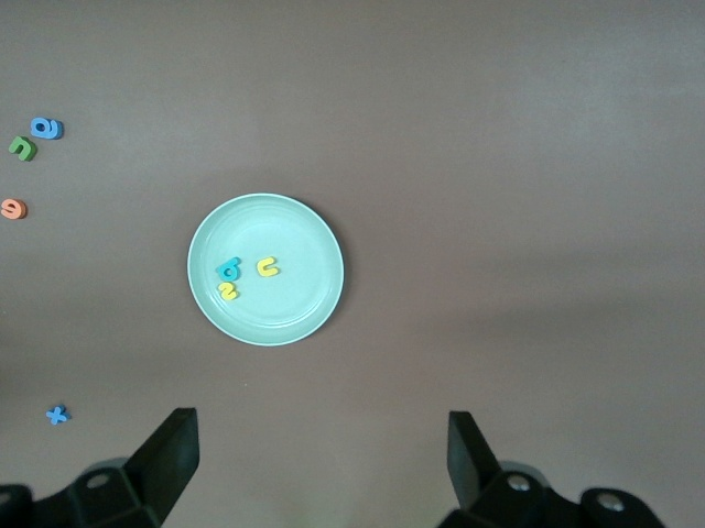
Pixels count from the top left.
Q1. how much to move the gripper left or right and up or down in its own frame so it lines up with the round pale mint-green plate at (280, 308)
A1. left: 86 mm, down: 45 mm

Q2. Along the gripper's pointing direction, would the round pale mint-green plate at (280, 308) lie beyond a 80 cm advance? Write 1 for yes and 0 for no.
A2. 0

